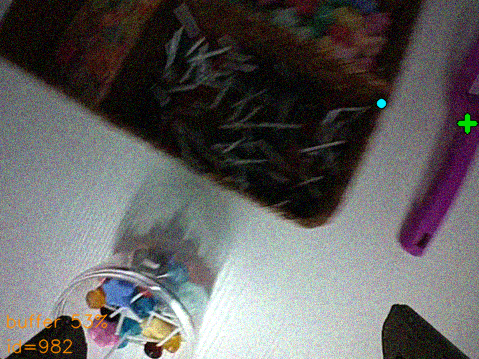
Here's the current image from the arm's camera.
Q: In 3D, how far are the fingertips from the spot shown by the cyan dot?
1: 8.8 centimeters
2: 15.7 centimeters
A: 2: 15.7 centimeters
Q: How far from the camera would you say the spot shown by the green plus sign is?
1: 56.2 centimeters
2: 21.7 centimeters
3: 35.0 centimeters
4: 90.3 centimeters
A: 2: 21.7 centimeters
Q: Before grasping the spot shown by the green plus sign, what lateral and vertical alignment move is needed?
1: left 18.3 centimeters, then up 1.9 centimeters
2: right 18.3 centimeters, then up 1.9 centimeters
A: 2: right 18.3 centimeters, then up 1.9 centimeters
